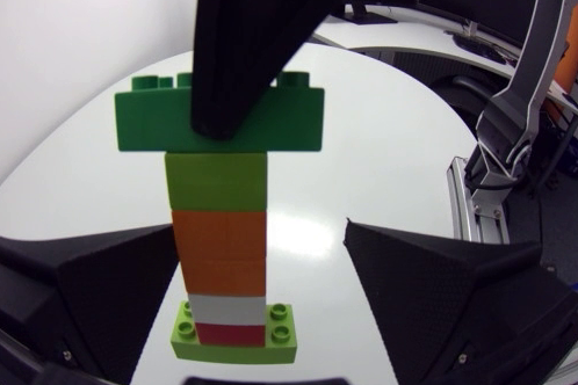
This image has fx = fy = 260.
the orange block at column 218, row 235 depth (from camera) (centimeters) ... 8.2
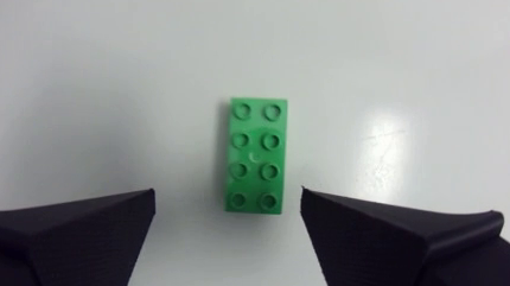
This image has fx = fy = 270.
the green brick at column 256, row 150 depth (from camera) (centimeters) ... 14.7
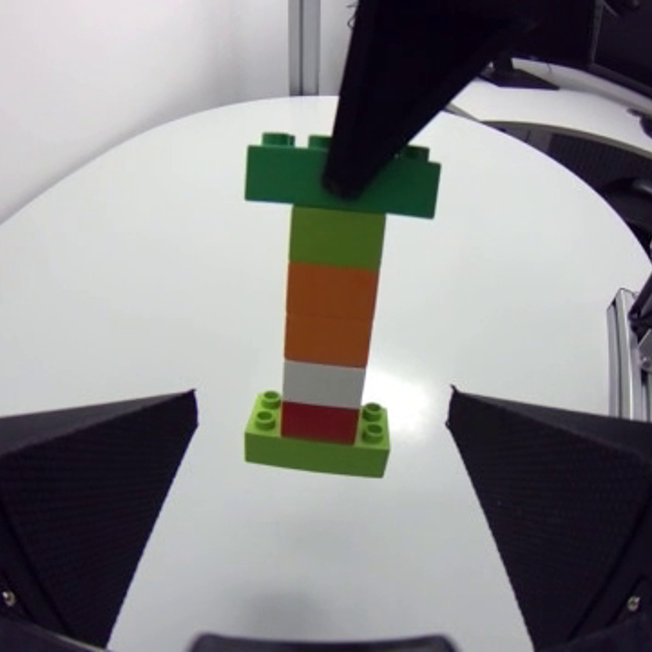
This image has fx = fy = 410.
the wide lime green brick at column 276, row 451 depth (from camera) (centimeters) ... 16.5
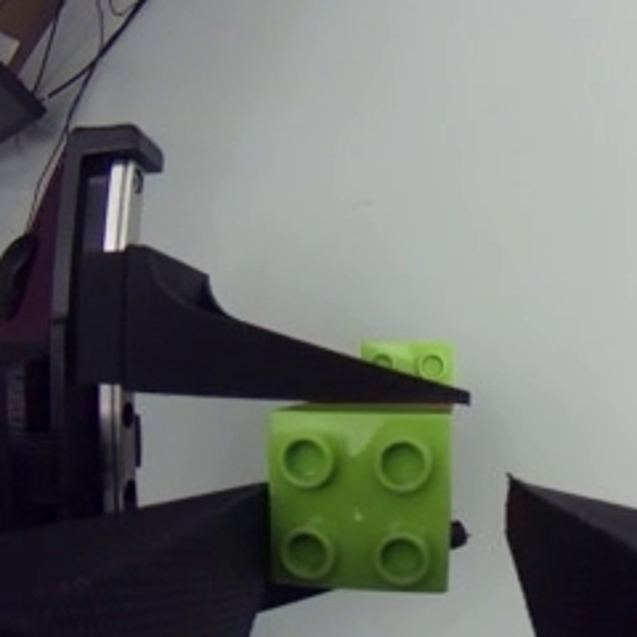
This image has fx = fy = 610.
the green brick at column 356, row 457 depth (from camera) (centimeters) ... 10.2
